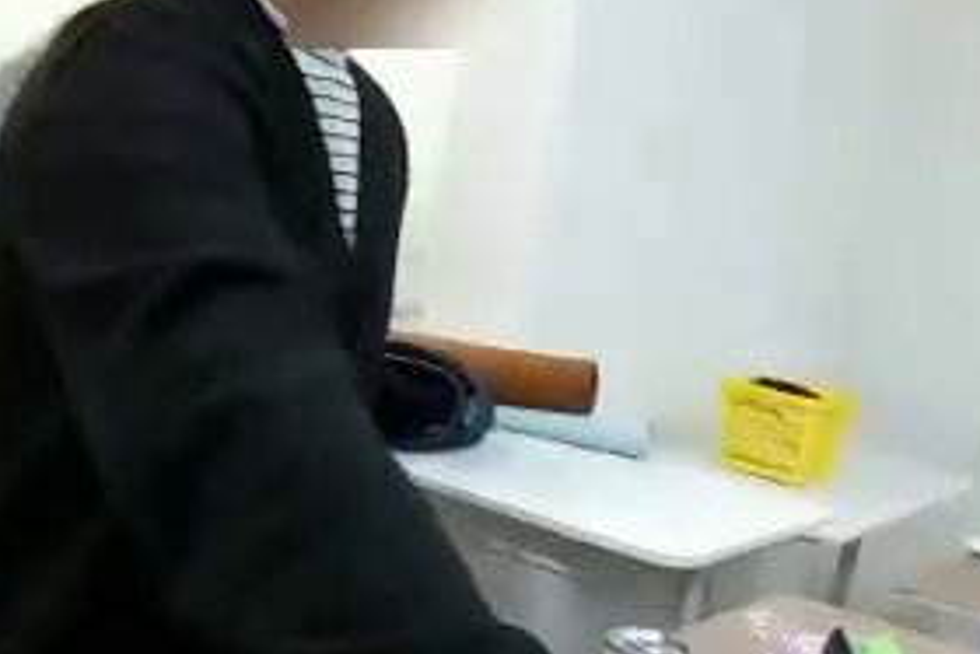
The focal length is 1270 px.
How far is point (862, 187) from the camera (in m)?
3.161
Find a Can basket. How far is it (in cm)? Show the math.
Pixel: (782, 421)
Edges: (722, 431), (845, 431)
Apparent size = 845 - 722 = 123 px
True size ~ 25.7 cm
Depth = focal length * true size / apparent size = 1270 * 25.7 / 123 = 265.4 cm
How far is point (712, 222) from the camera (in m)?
2.636
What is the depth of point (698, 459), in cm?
239.7
